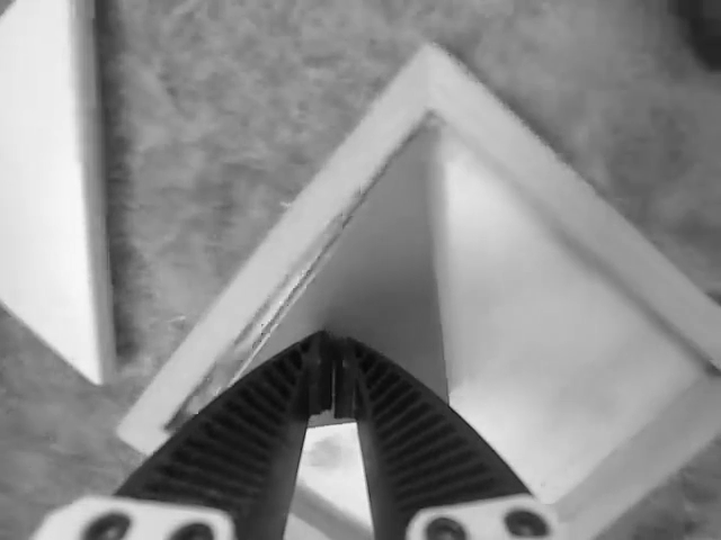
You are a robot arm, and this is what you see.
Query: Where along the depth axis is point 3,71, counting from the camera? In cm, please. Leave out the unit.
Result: 10.6
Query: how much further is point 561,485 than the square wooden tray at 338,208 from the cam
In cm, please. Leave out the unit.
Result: 3.5
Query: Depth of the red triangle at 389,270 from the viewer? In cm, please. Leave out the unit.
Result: 11.8
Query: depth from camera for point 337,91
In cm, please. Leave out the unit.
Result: 11.5
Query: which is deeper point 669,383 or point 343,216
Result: point 669,383
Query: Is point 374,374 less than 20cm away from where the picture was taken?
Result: Yes.
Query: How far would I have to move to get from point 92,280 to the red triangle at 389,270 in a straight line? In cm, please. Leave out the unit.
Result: 7.0
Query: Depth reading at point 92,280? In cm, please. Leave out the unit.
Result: 12.0
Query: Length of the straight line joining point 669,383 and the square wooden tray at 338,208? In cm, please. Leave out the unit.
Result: 10.3
